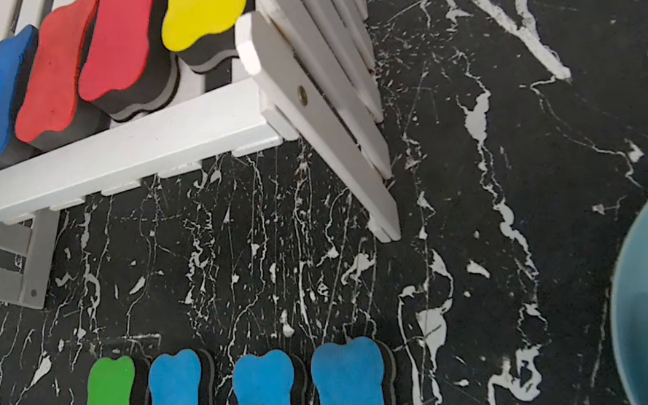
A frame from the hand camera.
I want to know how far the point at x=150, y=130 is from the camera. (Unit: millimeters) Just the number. 179
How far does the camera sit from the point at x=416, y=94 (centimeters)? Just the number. 30.3
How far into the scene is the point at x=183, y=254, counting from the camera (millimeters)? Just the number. 335
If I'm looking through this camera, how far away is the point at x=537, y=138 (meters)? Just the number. 0.269
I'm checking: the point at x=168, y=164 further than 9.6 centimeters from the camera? Yes
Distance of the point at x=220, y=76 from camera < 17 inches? Yes
